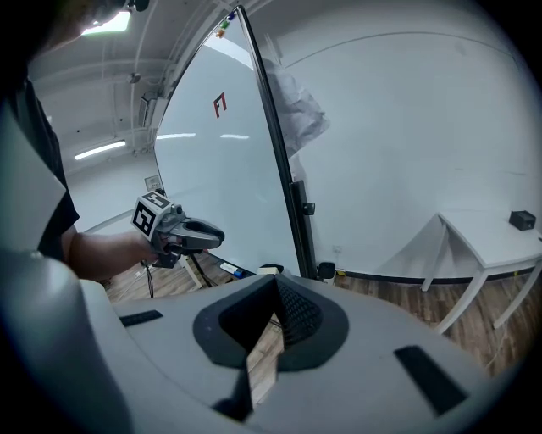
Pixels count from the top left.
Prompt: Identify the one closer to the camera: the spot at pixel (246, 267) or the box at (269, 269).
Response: box at (269, 269)

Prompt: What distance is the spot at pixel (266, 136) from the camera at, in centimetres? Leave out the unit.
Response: 23

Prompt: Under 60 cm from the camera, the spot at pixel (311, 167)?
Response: no

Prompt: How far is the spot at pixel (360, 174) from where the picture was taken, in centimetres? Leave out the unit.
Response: 85

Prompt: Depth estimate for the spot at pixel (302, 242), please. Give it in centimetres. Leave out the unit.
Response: 27

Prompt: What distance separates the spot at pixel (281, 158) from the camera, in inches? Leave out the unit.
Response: 9

